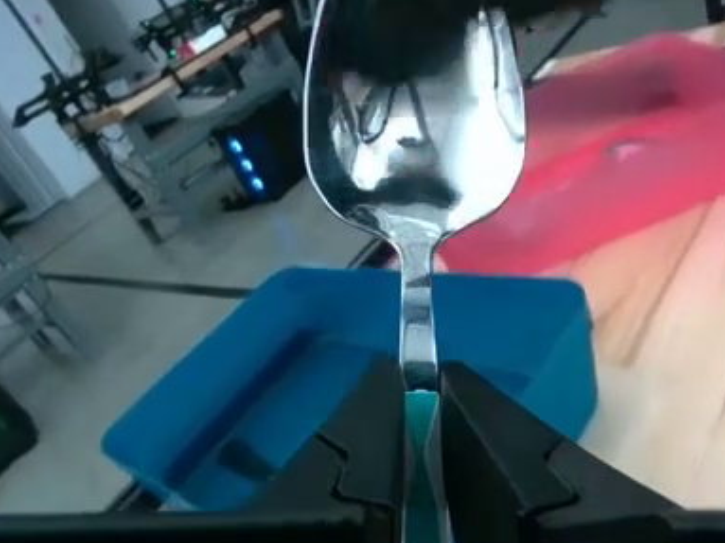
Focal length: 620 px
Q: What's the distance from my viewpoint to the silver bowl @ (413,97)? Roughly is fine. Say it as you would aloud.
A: thirteen centimetres
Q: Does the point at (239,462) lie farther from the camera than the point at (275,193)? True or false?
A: false
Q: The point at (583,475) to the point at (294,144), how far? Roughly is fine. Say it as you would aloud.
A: three hundred sixty-one centimetres
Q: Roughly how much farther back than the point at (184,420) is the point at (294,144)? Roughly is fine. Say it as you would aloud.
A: three hundred sixteen centimetres
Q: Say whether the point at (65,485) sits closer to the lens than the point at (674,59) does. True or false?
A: false
